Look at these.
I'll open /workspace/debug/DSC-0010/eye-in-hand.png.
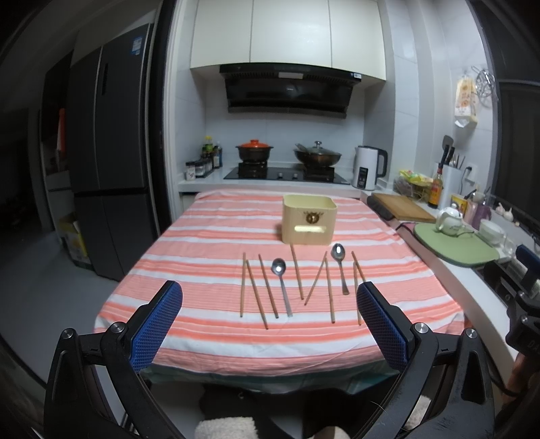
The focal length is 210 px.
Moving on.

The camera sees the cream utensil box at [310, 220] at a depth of 602 mm.
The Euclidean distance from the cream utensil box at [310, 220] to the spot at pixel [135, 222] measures 1098 mm.
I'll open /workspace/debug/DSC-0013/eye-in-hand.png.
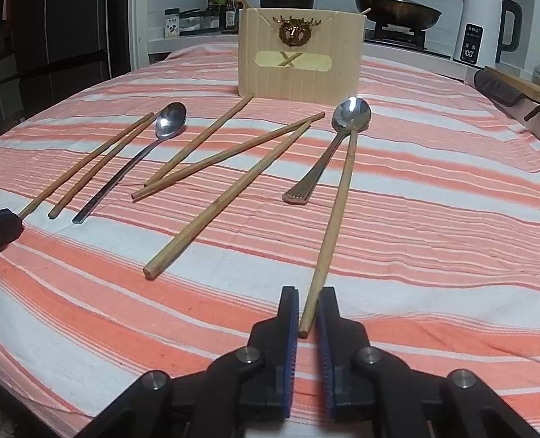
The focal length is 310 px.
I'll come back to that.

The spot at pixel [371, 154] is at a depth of 253 mm.
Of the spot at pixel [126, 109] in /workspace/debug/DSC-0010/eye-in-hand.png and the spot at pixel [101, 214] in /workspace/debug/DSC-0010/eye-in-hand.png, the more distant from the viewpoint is the spot at pixel [101, 214] in /workspace/debug/DSC-0010/eye-in-hand.png.
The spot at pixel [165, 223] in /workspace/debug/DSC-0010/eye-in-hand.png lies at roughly 1130 mm from the camera.
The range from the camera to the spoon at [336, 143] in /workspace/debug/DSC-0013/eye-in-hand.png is 267 mm.
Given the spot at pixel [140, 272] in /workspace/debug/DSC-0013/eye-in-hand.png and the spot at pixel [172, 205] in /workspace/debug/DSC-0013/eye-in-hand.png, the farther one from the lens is the spot at pixel [172, 205] in /workspace/debug/DSC-0013/eye-in-hand.png.
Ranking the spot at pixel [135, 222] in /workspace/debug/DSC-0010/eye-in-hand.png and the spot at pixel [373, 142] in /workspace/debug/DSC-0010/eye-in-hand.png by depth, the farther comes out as the spot at pixel [373, 142] in /workspace/debug/DSC-0010/eye-in-hand.png.
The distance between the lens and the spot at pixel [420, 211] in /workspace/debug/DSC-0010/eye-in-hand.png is 739 mm.
